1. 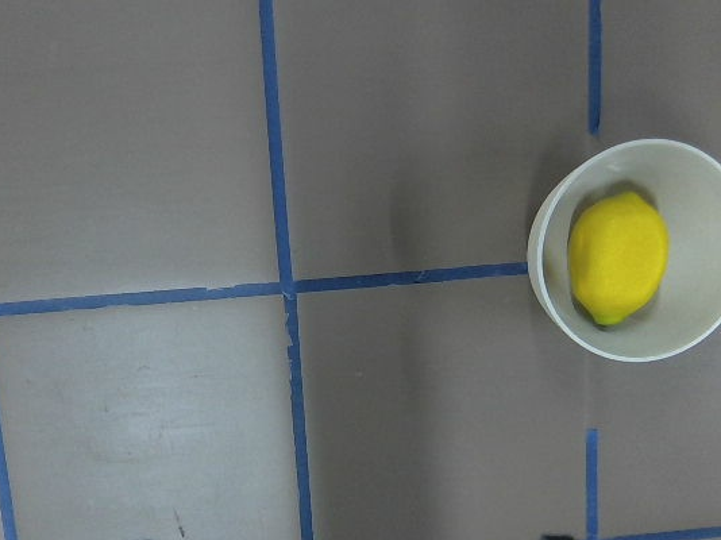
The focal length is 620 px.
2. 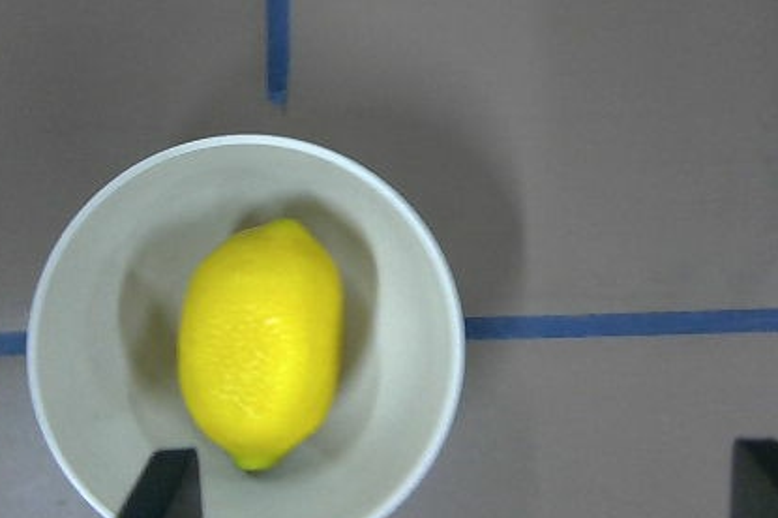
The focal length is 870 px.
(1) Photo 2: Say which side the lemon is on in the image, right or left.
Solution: left
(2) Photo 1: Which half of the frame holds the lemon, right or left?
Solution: right
